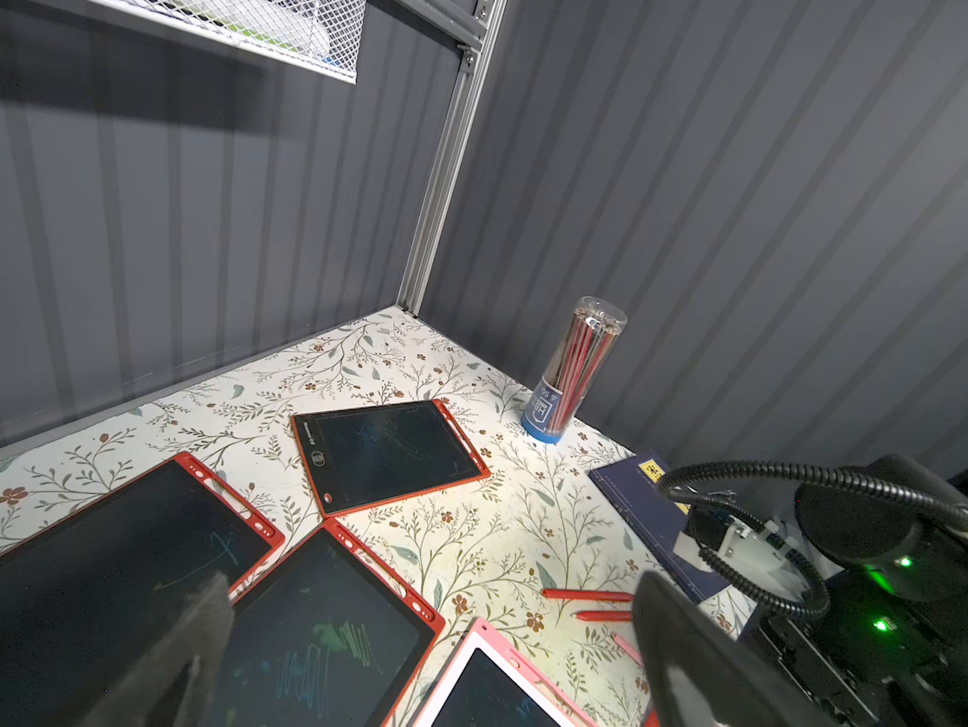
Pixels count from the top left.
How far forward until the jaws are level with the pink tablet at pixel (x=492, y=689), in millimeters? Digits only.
121
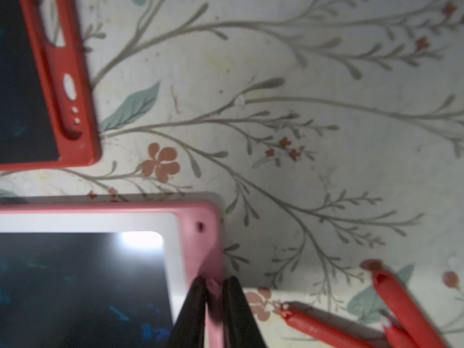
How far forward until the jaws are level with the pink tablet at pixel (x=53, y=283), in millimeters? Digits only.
7
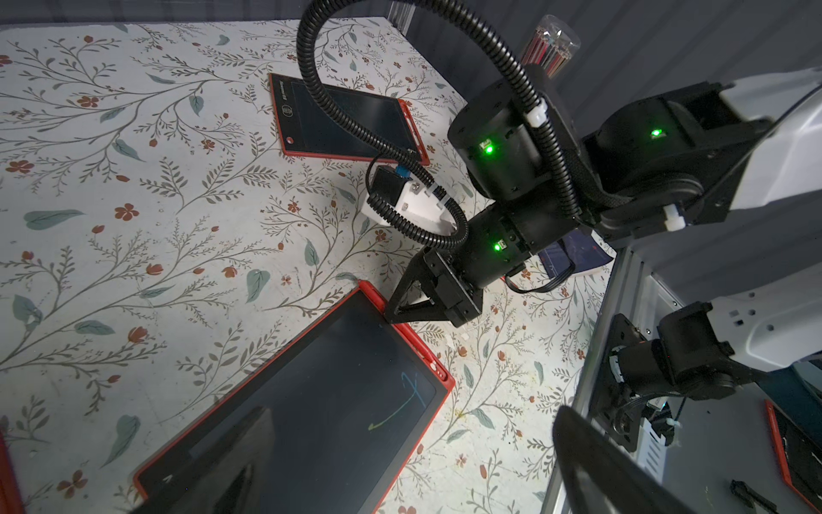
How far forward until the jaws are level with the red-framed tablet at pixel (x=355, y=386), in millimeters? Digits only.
125
